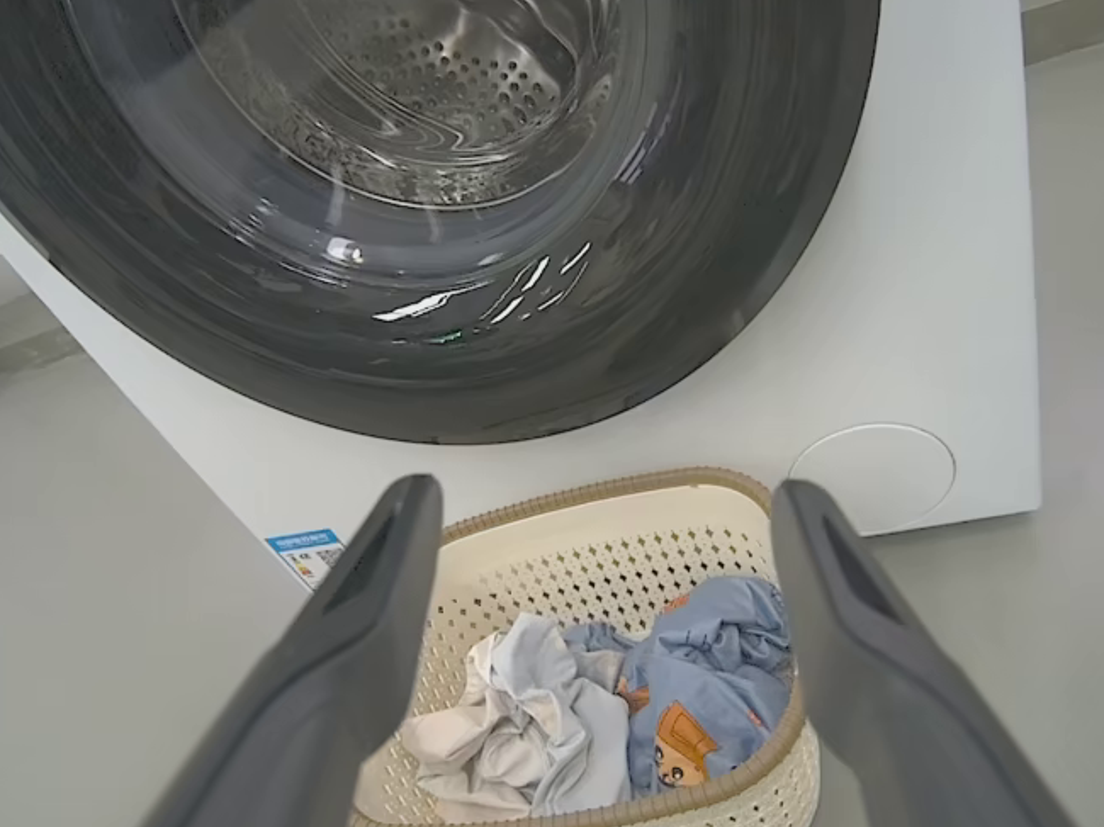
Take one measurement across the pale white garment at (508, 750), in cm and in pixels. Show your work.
Physical size: about 12.2 cm
Edges: (436, 800), (603, 686)
Apparent size = sqrt((603 - 436)^2 + (800 - 686)^2) = 202 px
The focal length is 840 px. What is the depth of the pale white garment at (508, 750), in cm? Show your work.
Depth = focal length * physical size / apparent size = 840 * 12.2 / 202 = 50.7 cm
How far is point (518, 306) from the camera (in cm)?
45.2
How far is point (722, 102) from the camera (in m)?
0.360
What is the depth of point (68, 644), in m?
0.880
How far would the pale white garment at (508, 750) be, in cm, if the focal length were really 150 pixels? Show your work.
Depth = focal length * physical size / apparent size = 150 * 12.2 / 202 = 9.1 cm
